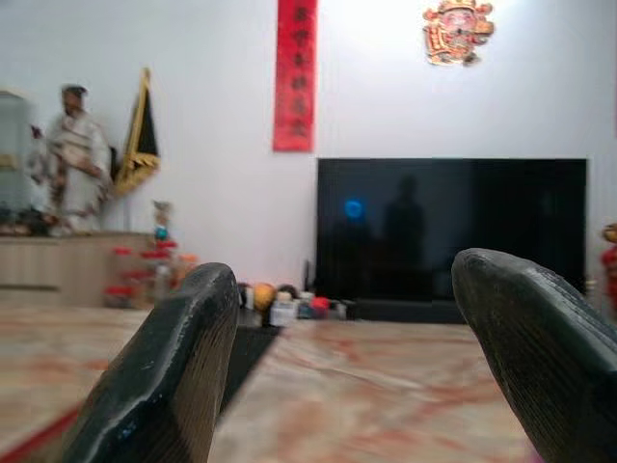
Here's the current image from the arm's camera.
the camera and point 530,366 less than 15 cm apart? Yes
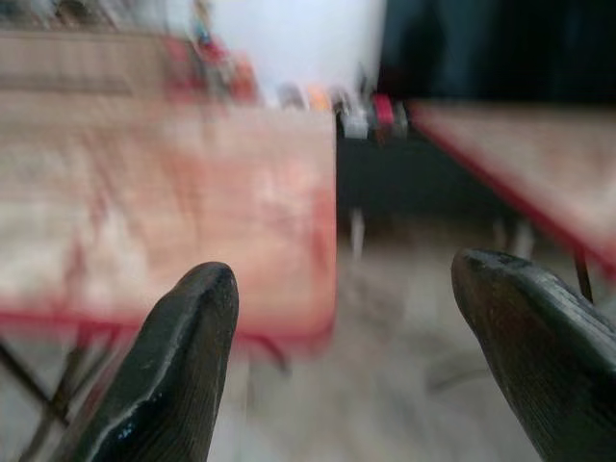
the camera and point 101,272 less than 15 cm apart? No
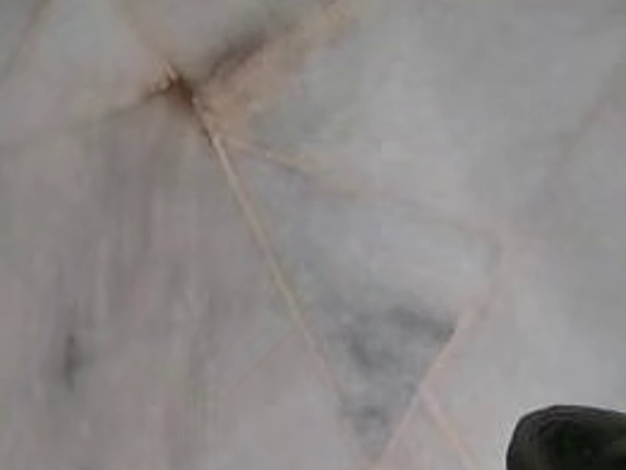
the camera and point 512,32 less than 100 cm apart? Yes
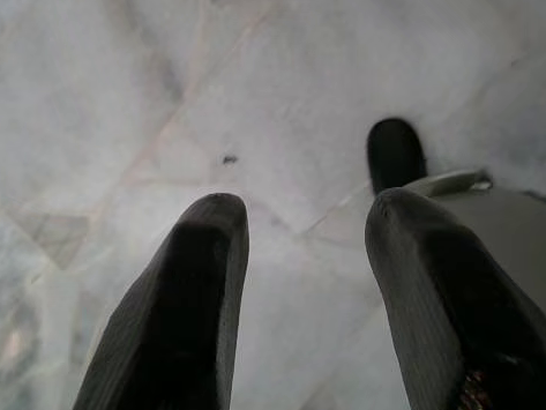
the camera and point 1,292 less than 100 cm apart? Yes
